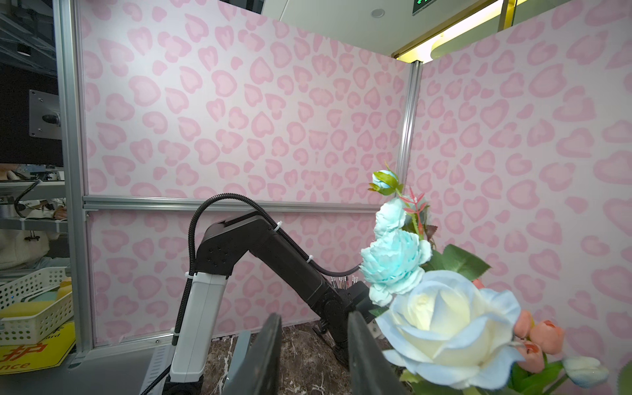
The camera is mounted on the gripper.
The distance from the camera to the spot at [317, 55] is 75 centimetres.
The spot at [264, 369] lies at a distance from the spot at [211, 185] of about 70 centimetres.
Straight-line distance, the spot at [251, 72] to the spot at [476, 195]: 78 centimetres.
